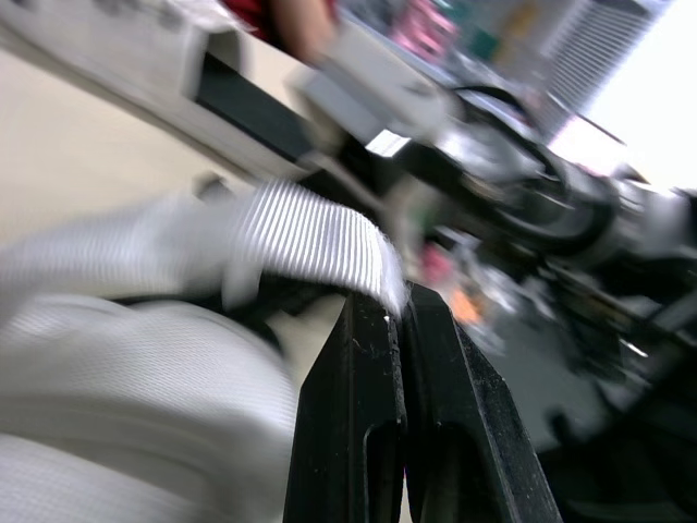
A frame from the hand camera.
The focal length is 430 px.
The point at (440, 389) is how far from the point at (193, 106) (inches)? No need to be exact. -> 11 in.
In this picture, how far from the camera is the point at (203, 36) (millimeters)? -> 328 mm.
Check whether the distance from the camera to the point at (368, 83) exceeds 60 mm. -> Yes.
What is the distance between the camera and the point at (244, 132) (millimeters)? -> 289 mm.
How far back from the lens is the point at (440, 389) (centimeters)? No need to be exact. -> 6 cm.
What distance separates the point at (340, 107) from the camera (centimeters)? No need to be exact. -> 12 cm.
